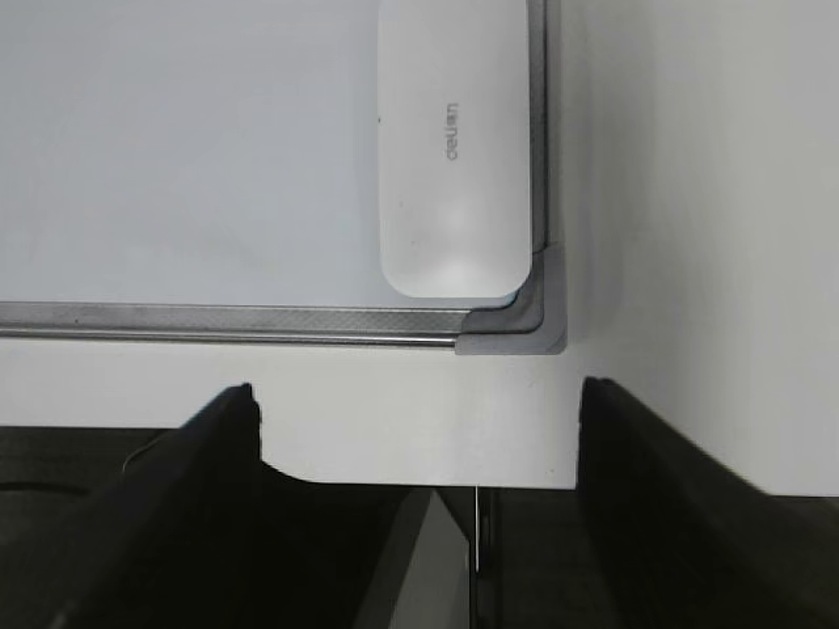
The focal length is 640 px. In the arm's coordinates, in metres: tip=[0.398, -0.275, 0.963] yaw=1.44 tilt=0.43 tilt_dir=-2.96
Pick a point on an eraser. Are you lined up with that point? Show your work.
Eraser: at (452, 146)
Going straight down, the gripper lands at: (462, 339)
Offset right in the image ~ -0.004 m
Offset up in the image ~ 0.086 m
Image right, in the arm's axes = (cos(yaw), sin(yaw)) = (cos(1.44), sin(1.44)) = (0.130, 0.991)
Image up, in the arm's axes = (-sin(yaw), cos(yaw)) = (-0.991, 0.130)
Move = offset right * image right + offset up * image up = -0.004 * (0.130, 0.991) + 0.086 * (-0.991, 0.130) = (-0.086, 0.007) m
Target = tip + move = (0.398, -0.275) + (-0.086, 0.007) = (0.312, -0.268) m
Distance to move = sqrt((-0.086)**2 + 0.007**2) = 0.086 m
Lined up (within 0.02 m)? 0.086 >= 0.02, so no
